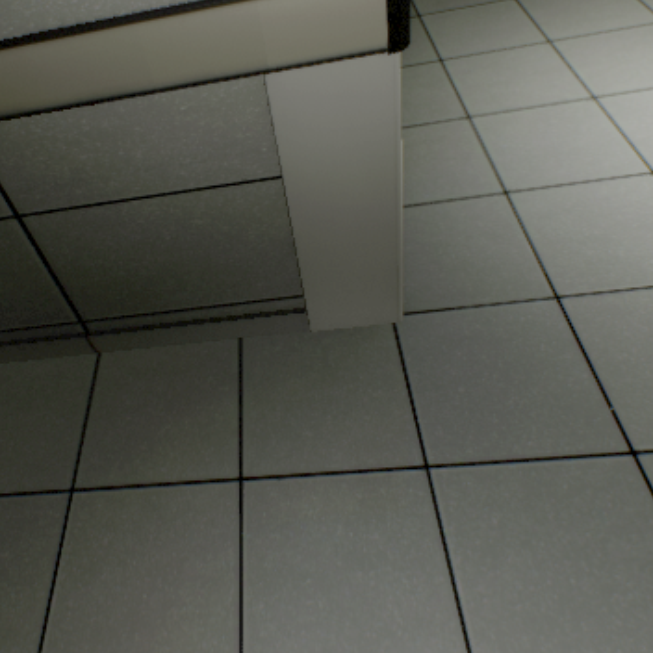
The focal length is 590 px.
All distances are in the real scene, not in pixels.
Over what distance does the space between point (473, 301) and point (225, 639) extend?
1198 millimetres

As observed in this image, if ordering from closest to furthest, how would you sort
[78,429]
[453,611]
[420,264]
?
[453,611], [78,429], [420,264]

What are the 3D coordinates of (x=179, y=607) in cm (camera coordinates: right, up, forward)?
(-38, -68, 155)

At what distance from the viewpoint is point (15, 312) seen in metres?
1.83

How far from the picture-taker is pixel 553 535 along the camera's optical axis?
5.31 feet

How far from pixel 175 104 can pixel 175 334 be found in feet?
2.89

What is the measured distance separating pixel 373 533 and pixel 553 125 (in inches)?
70.7

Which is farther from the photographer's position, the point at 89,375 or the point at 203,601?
the point at 89,375

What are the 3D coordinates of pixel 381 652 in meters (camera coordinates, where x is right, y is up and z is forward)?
(0.10, -0.70, 1.49)

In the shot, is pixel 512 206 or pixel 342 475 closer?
pixel 342 475

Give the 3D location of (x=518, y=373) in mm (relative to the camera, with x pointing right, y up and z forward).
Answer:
(529, -116, 1872)

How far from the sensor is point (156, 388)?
191 centimetres

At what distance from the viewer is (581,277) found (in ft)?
6.75

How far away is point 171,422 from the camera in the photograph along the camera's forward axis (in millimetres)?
1842

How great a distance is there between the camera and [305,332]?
2002 millimetres

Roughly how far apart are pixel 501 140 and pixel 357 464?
1503 millimetres

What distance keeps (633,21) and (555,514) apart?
97.0 inches

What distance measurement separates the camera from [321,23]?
3.71ft

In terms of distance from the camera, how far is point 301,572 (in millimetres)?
1589

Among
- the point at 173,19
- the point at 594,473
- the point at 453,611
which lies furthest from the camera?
the point at 594,473

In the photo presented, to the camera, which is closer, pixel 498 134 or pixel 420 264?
pixel 420 264

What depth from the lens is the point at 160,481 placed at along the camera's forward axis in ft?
5.69

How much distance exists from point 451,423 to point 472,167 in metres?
1.11
